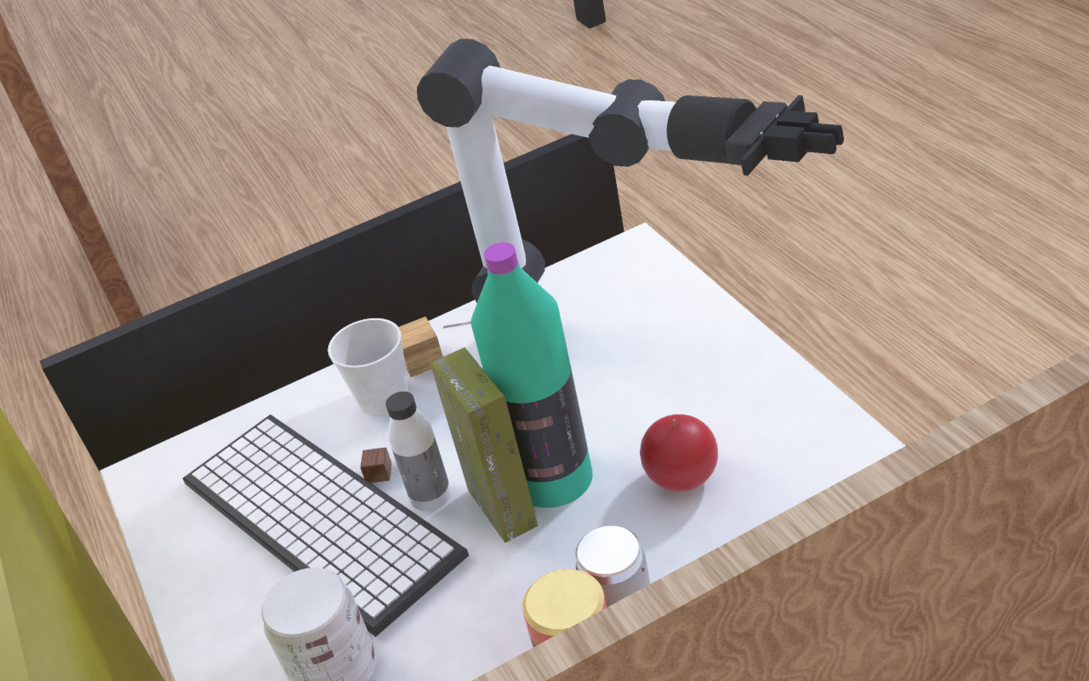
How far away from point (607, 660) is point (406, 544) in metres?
0.767

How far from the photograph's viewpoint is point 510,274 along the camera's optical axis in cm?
122.0

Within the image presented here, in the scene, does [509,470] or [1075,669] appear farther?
[509,470]

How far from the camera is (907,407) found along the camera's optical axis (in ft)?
7.462

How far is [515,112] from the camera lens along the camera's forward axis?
1368mm

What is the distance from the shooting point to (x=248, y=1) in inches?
163.13

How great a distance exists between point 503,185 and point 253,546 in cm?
48.4

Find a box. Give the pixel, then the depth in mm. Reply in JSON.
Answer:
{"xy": [485, 443], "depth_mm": 1265}

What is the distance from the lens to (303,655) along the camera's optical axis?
118.0 cm

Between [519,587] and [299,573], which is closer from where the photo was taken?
[299,573]

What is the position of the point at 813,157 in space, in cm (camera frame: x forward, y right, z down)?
(292.1, 61.1, -41.6)

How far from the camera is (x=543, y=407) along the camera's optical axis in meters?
1.291

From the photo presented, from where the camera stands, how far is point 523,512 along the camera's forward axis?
1.343 metres

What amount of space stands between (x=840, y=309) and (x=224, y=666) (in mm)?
1557

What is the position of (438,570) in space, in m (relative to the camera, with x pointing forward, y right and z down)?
(1.323, -0.109, 0.237)

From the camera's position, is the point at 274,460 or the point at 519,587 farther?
the point at 274,460

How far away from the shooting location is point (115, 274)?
2651 millimetres

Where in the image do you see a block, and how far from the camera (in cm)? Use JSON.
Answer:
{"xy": [419, 346], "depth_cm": 156.6}

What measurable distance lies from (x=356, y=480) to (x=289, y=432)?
0.435 feet
